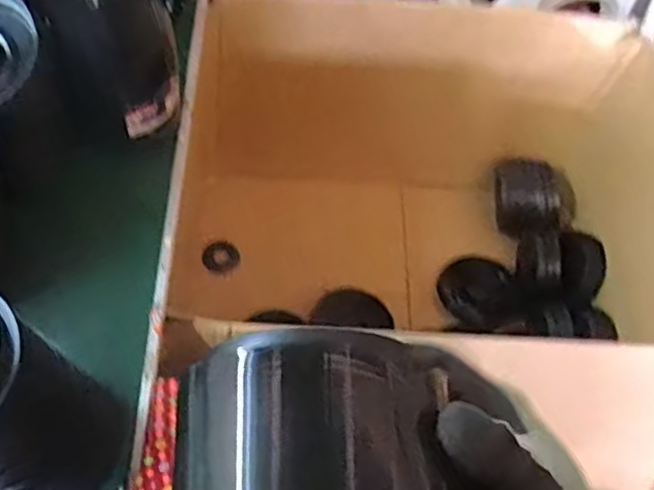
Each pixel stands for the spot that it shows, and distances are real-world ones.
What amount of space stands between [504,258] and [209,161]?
50.7 centimetres

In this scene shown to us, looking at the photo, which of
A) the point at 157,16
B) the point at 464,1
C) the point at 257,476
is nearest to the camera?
the point at 257,476

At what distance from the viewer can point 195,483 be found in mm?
276

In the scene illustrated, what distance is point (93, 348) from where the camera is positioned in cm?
60.6

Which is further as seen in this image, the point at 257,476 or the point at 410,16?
the point at 410,16

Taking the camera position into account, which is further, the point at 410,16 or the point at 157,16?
the point at 410,16

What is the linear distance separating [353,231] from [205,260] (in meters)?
0.255

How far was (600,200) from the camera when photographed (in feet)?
3.568

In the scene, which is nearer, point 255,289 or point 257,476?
point 257,476

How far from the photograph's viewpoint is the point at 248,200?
3.691 feet

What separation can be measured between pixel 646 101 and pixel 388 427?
836mm

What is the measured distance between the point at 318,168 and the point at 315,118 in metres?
0.086

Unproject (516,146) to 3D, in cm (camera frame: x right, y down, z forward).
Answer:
(28.8, -15.2, 114.2)

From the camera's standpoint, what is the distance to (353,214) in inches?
45.92

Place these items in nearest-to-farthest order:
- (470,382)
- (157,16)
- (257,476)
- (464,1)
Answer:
1. (257,476)
2. (470,382)
3. (157,16)
4. (464,1)

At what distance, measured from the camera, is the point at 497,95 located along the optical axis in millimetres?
1097

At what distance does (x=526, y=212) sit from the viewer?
1.053 m

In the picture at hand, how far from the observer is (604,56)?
1013 millimetres

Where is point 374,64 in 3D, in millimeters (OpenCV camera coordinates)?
(65, -277, 1091)

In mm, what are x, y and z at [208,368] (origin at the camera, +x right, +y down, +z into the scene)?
(-56, 58, 306)

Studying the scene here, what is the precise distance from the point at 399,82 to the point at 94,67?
583 millimetres

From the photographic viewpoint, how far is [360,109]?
1.125m

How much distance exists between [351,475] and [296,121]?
0.888 metres
